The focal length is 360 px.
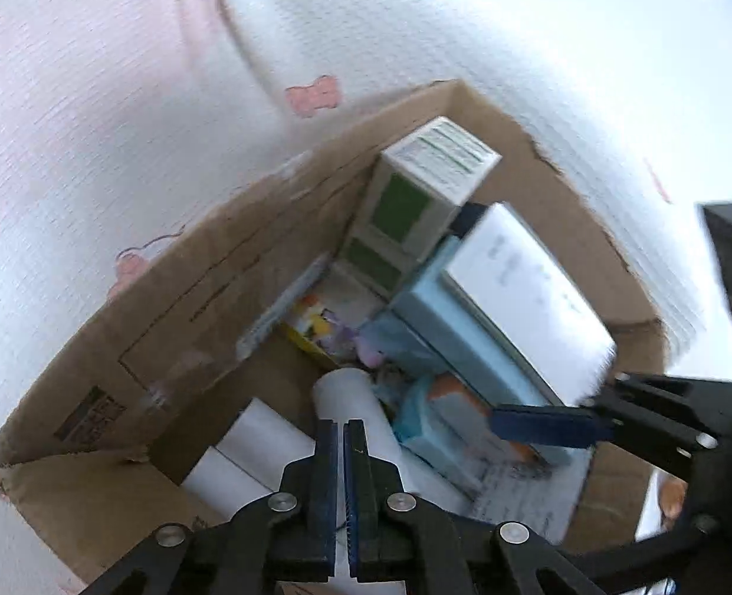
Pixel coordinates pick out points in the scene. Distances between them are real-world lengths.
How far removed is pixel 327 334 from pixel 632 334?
0.25 m

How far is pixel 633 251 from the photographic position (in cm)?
23.3

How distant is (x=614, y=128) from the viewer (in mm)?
219

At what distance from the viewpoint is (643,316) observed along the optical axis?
9.19 inches

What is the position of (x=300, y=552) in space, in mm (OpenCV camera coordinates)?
(-12, 49, 57)

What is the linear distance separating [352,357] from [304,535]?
0.20m

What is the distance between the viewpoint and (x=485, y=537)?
6.2 cm

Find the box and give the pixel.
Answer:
(161, 322)

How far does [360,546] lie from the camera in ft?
0.20

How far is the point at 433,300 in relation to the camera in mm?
192

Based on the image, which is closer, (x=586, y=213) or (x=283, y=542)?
(x=283, y=542)

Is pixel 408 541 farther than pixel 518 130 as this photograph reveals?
No

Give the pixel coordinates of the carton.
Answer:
(421, 199)

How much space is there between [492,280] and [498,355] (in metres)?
0.04

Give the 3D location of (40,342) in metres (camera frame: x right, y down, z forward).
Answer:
(-0.243, 0.026, 0.188)

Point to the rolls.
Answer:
[350, 412]

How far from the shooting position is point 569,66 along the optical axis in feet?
0.69

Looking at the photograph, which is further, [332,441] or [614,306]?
[614,306]

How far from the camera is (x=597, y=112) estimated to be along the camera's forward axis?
21.6 cm

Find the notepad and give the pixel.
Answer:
(520, 293)

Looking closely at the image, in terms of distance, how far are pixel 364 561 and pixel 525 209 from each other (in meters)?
0.24
